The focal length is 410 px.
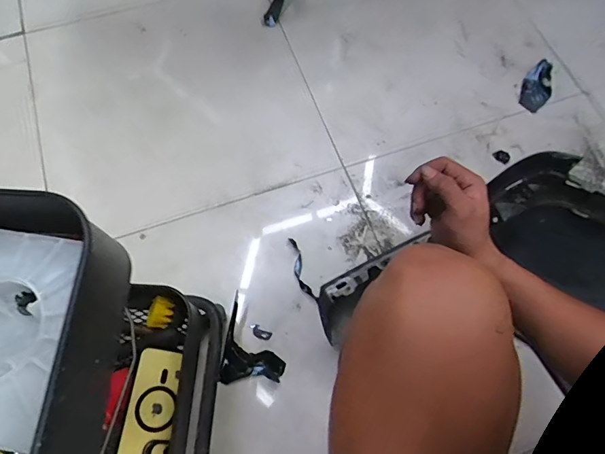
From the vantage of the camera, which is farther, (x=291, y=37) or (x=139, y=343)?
(x=291, y=37)

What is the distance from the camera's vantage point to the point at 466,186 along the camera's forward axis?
0.450 metres

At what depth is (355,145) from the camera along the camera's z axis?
2.924 ft

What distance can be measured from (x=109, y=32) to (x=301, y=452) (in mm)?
1052

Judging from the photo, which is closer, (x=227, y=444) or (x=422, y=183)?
(x=422, y=183)

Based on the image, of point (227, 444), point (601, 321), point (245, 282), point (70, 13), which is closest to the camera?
point (601, 321)

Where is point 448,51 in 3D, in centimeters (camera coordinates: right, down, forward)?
(35.3, -42.3, 99.5)

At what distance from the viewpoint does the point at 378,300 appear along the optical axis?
0.356 meters

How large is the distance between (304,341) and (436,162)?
425 millimetres

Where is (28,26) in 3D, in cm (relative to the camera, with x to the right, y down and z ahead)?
(-67.5, -49.5, 101.5)

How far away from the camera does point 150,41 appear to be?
1.055 meters

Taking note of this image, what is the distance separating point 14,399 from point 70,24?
1037mm

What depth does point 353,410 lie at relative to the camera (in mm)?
374

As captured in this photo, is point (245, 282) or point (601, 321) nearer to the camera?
point (601, 321)

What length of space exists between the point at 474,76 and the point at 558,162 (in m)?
0.502

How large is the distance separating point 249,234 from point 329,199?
0.178 meters

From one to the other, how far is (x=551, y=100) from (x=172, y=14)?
3.073ft

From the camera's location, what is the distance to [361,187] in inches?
33.91

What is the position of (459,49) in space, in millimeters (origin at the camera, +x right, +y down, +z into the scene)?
(377, -428, 990)

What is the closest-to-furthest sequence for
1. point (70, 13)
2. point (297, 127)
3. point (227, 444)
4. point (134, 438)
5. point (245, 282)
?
1. point (134, 438)
2. point (227, 444)
3. point (245, 282)
4. point (297, 127)
5. point (70, 13)

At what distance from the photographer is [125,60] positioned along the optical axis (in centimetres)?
104.2

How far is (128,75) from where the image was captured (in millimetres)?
1036

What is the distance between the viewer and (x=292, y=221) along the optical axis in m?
0.822
